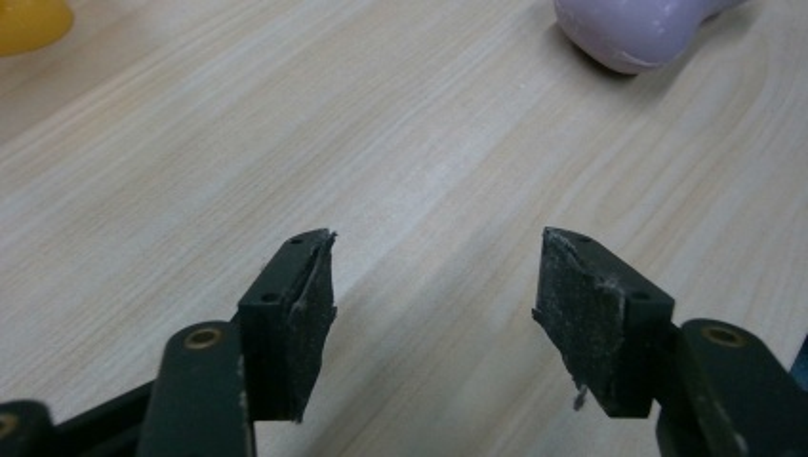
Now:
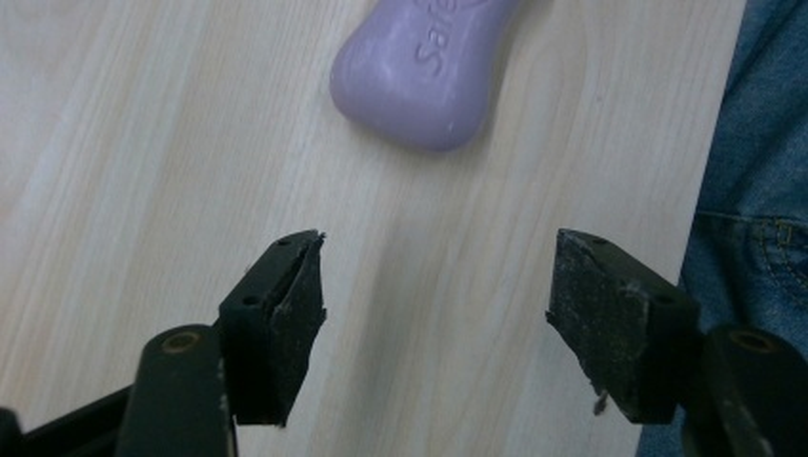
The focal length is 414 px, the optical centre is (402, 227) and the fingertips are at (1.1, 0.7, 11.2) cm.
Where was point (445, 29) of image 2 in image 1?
out of view
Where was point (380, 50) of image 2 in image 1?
out of view
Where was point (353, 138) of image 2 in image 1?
[543, 48]
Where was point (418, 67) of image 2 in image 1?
out of view
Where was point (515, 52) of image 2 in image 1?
[703, 51]
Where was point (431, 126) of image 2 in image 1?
[644, 18]
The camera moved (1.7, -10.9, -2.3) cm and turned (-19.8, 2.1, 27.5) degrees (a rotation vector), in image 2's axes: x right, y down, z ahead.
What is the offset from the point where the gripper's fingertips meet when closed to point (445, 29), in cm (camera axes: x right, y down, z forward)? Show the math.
Match in image 1: out of view, so can't triangulate
Depth ≈ 12.4 cm
Right of the camera = (x - centre x) * depth / focal length = (445 - 402) * 12.4 / 414 = 1.3 cm
Down from the camera = (y - centre y) * depth / focal length = (29 - 227) * 12.4 / 414 = -5.9 cm
From the fingertips = (right, down, depth) - fingertips = (1.3, -5.9, 12.4) - (1.1, 0.7, 11.2) = (0.2, -6.6, 1.2) cm
Is that point where the fingertips would close? no
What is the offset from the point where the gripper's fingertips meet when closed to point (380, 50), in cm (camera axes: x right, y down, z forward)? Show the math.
Match in image 1: out of view, so can't triangulate
Depth ≈ 12.4 cm
Right of the camera = (x - centre x) * depth / focal length = (380 - 402) * 12.4 / 414 = -0.7 cm
Down from the camera = (y - centre y) * depth / focal length = (50 - 227) * 12.4 / 414 = -5.3 cm
From the fingertips = (right, down, depth) - fingertips = (-0.7, -5.3, 12.4) - (1.1, 0.7, 11.2) = (-1.8, -6.0, 1.2) cm
Is that point where the fingertips would close? no
